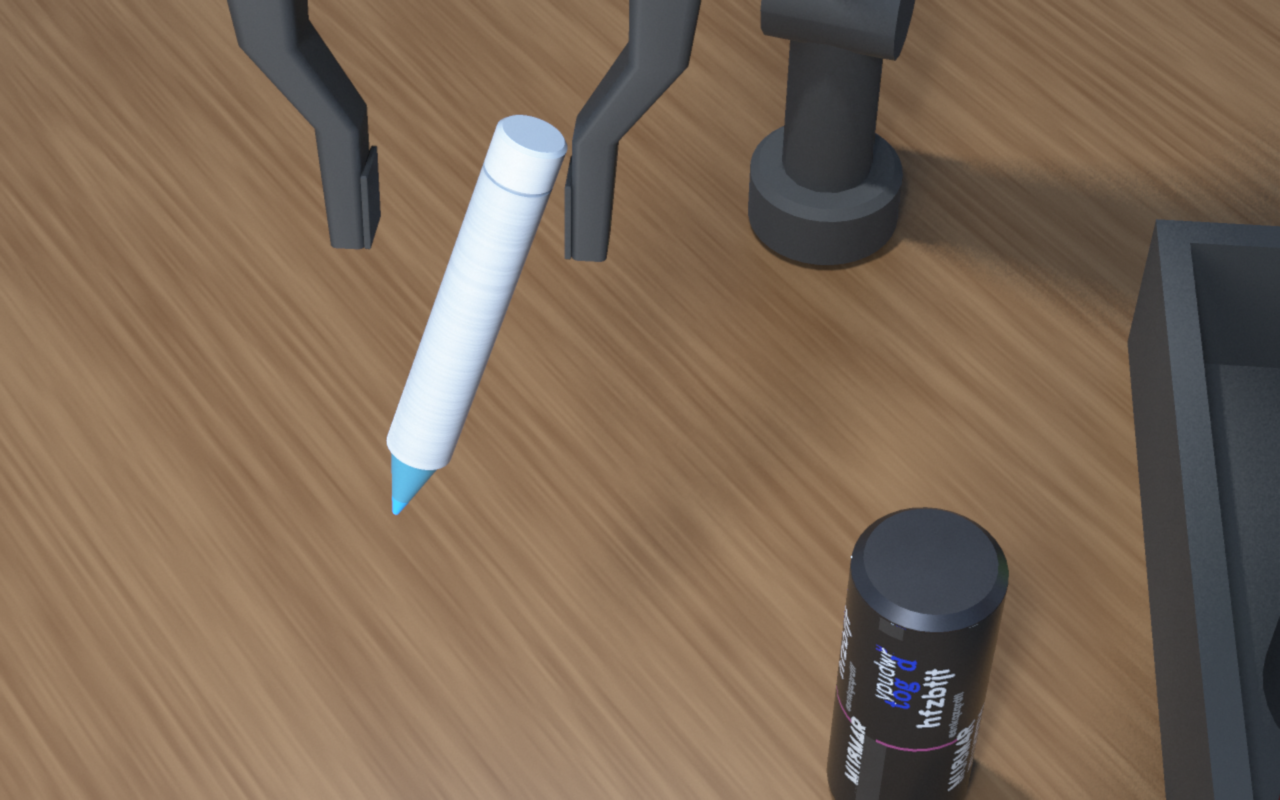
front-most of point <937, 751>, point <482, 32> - point <937, 751>
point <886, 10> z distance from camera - 95 cm
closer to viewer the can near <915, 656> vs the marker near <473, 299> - the marker
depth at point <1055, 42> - 117 cm
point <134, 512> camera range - 96 cm
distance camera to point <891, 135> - 112 cm
